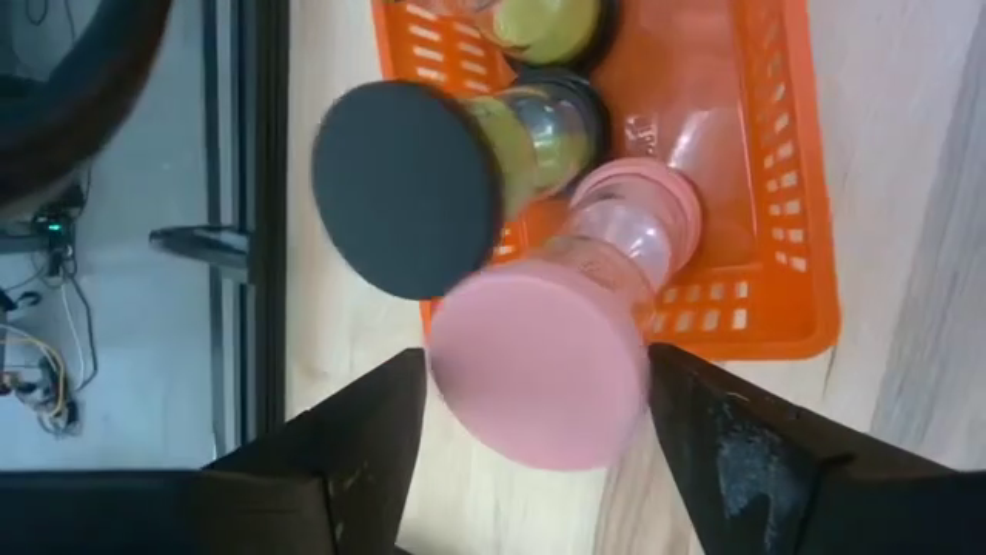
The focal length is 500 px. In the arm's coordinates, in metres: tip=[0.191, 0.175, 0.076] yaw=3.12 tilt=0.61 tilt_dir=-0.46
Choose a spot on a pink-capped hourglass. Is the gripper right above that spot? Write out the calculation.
Pink-capped hourglass: at (578, 293)
Where the gripper would land: (542, 369)
Offset right in the image ≈ 0.014 m
Offset up in the image ≈ 0.019 m
Image right, in the arm's axes = (cos(yaw), sin(yaw)) = (cos(3.12), sin(3.12)) = (-1.000, 0.022)
Image up, in the arm's axes = (-sin(yaw), cos(yaw)) = (-0.022, -1.000)
Move = offset right × image right + offset up × image up = 0.014 × (-1.000, 0.022) + 0.019 × (-0.022, -1.000) = (-0.014, -0.019) m
New position = tip + move = (0.191, 0.175) + (-0.014, -0.019) = (0.177, 0.156) m
Distance to move = √((-0.014)² + (-0.019)²) = 0.024 m
Lined up (within 0.02 m)? 0.024 ≥ 0.02, so no
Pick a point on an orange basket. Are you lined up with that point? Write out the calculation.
Orange basket: at (771, 232)
Where the gripper would land: (542, 369)
Offset right in the image ≈ 0.038 m
Offset up in the image ≈ 0.030 m
Image right, in the arm's axes = (cos(yaw), sin(yaw)) = (cos(3.12), sin(3.12)) = (-1.000, 0.022)
Image up, in the arm's axes = (-sin(yaw), cos(yaw)) = (-0.022, -1.000)
Move = offset right × image right + offset up × image up = 0.038 × (-1.000, 0.022) + 0.030 × (-0.022, -1.000) = (-0.039, -0.029) m
New position = tip + move = (0.191, 0.175) + (-0.039, -0.029) = (0.152, 0.146) m
Distance to move = √((-0.039)² + (-0.029)²) = 0.049 m
Lined up (within 0.02 m)? 0.049 ≥ 0.02, so no
